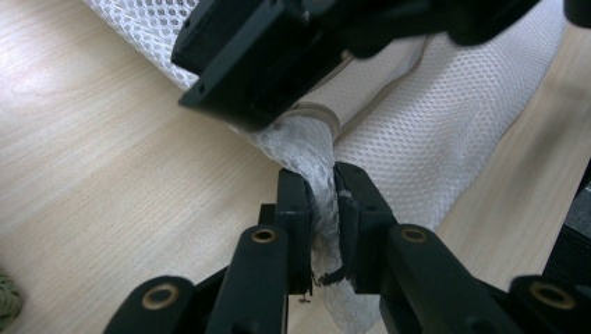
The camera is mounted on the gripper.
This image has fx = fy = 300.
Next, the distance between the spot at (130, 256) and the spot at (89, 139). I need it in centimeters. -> 6.6
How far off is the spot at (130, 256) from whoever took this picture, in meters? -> 0.130
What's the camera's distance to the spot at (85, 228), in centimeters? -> 13.3
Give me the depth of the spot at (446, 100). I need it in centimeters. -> 17.5
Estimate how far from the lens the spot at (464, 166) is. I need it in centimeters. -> 16.0
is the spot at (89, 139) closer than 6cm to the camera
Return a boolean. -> false
